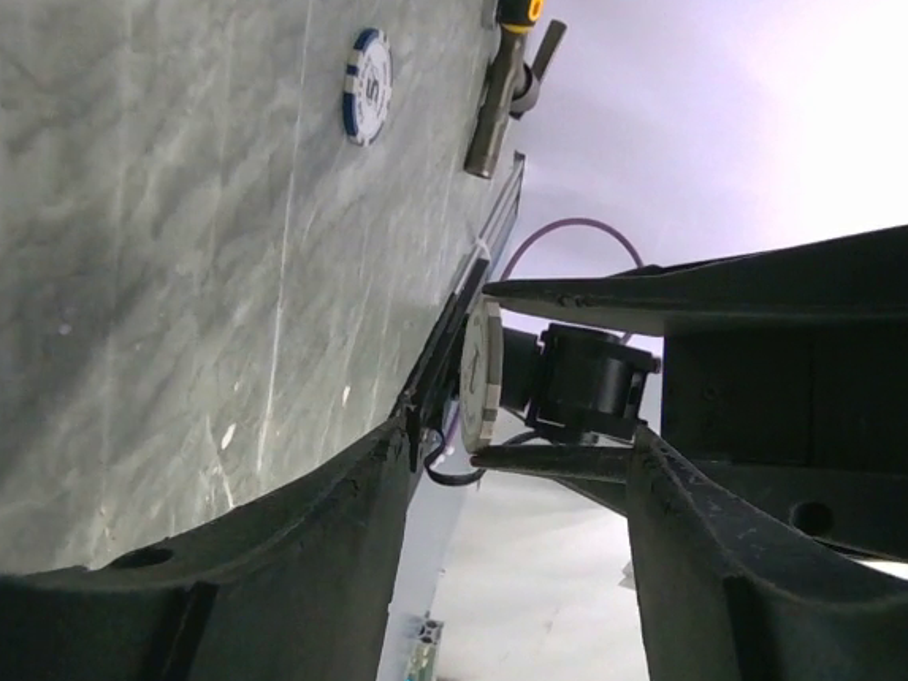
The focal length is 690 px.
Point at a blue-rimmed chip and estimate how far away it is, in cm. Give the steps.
Location: (366, 95)
Opposite edges: (366, 29), (366, 144)
Size in pixels = 144 − 29 = 115 px
Real size ≈ 3.9 cm
Depth = focal length × real size ÷ size in pixels = 690 × 3.9 ÷ 115 = 23.4 cm
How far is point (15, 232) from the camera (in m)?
0.11
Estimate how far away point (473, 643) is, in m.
1.66
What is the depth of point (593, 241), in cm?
78.4
